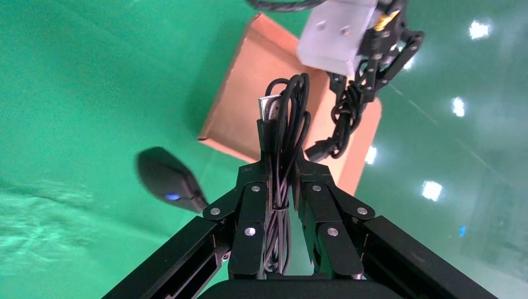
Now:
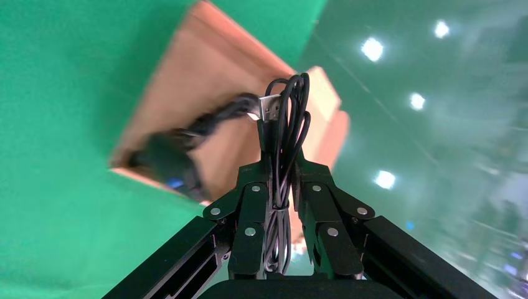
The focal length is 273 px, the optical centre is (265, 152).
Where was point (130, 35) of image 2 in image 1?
[208, 46]
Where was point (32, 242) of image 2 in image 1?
[147, 197]
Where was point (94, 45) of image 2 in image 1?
[186, 54]
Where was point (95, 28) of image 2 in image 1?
[186, 42]
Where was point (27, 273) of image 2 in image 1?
[145, 220]
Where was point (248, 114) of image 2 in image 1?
hidden
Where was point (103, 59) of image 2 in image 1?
[191, 64]
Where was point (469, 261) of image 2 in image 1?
out of view
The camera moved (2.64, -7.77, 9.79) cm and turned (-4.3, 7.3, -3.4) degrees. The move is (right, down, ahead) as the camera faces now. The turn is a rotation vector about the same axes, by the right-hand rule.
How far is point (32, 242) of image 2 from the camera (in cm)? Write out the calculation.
Same point in image 1: (147, 197)
Lens distortion: small
With the camera's turn undone = (147, 197) rotated by (4.3, -7.3, 3.4) degrees = (102, 170)
Disparity in y = 170 − 242 = -72 px
Pixels from centre = 170 − 152 = 18 px
Depth = (focal length × move down − pixels from centre × move ahead) / disparity = (273 × (-7.77) − 18 × 9.79) / (-72) = (-2121.21 − 176.22) / (-72) = -2297.43 / (-72) = 31.9 cm
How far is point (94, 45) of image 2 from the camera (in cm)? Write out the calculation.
Same point in image 1: (186, 54)
Lens distortion: small
With the camera's turn undone = (186, 54) rotated by (4.3, -7.3, 3.4) degrees = (151, 19)
Disparity in x = 151 − 94 = 57 px
Pixels from centre = 151 − 265 = -114 px
Depth = (focal length × move right − pixels from centre × move ahead) / disparity = (273 × 2.64 − (-114) × 9.79) / 57 = (720.72 − (-1116.06)) / 57 = 1836.78 / 57 = 32.2 cm
